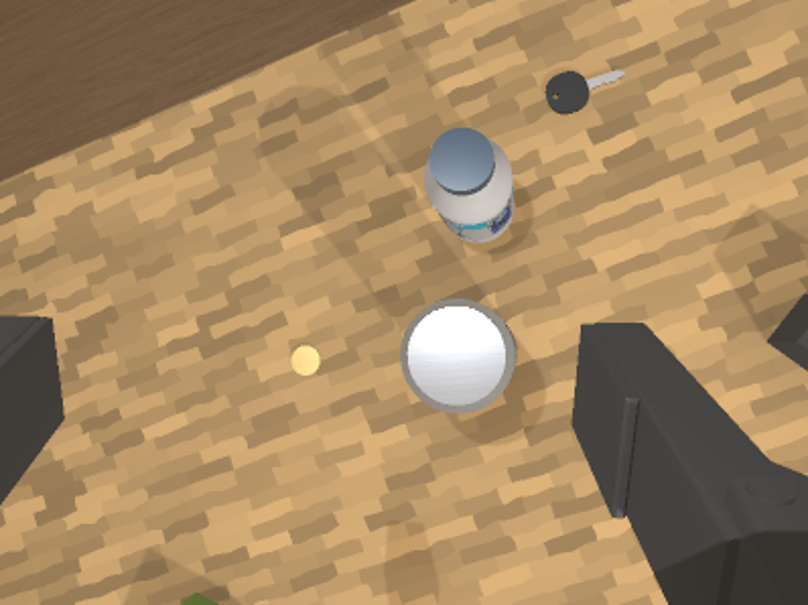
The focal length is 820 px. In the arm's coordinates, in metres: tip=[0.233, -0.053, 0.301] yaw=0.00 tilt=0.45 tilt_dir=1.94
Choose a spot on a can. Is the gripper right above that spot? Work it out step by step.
Can: at (457, 356)
Spot straight below the gripper: (449, 352)
Offset right in the image ~ 0.003 m
Offset up in the image ~ -0.002 m
Image right, in the arm's axes = (cos(yaw), sin(yaw)) = (cos(0.00), sin(0.00)) = (1.000, 0.000)
Image up, in the arm's axes = (-sin(yaw), cos(yaw)) = (0.000, 1.000)
Move = offset right * image right + offset up * image up = 0.003 * (1.000, 0.000) + (-0.002) * (0.000, 1.000) = (0.003, -0.002) m
New position = tip + move = (0.233, -0.053) + (0.003, -0.002) = (0.236, -0.055) m
Length of the move = sqrt(0.003**2 + (-0.002)**2) = 0.004 m
Lined up (within 0.02 m)? 0.004 < 0.02, so yes
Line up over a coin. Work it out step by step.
Coin: at (305, 360)
Spot straight below the gripper: (449, 352)
Offset right in the image ~ -0.104 m
Offset up in the image ~ -0.008 m
Image right, in the arm's axes = (cos(yaw), sin(yaw)) = (cos(0.00), sin(0.00)) = (1.000, 0.000)
Image up, in the arm's axes = (-sin(yaw), cos(yaw)) = (0.000, 1.000)
Move = offset right * image right + offset up * image up = -0.104 * (1.000, 0.000) + (-0.008) * (0.000, 1.000) = (-0.104, -0.008) m
New position = tip + move = (0.233, -0.053) + (-0.104, -0.008) = (0.129, -0.061) m
Length of the move = sqrt((-0.104)**2 + (-0.008)**2) = 0.104 m
Lined up already (within 0.02 m)? 0.104 >= 0.02, so no
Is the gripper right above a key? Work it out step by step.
Key: at (575, 90)
Spot straight below the gripper: (449, 352)
Offset right in the image ~ 0.066 m
Offset up in the image ~ 0.160 m
Image right, in the arm's axes = (cos(yaw), sin(yaw)) = (cos(0.00), sin(0.00)) = (1.000, 0.000)
Image up, in the arm's axes = (-sin(yaw), cos(yaw)) = (0.000, 1.000)
Move = offset right * image right + offset up * image up = 0.066 * (1.000, 0.000) + 0.160 * (0.000, 1.000) = (0.066, 0.160) m
New position = tip + move = (0.233, -0.053) + (0.066, 0.160) = (0.299, 0.107) m
Length of the move = sqrt(0.066**2 + 0.160**2) = 0.173 m
Lined up (within 0.02 m)? 0.173 >= 0.02, so no
